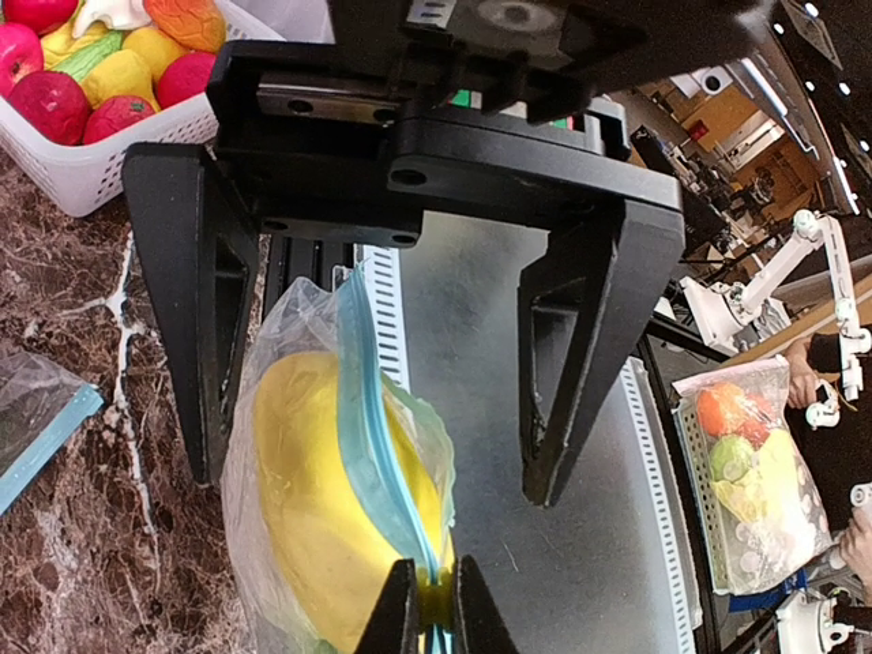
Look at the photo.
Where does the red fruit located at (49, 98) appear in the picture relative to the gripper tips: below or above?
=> above
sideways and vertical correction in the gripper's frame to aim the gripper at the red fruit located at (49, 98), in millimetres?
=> left: 276 mm, up: 145 mm
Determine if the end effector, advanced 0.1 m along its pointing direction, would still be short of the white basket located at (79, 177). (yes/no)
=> yes
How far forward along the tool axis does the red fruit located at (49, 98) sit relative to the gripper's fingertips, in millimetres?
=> about 217 mm
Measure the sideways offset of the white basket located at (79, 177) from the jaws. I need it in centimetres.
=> left: 22.4 cm
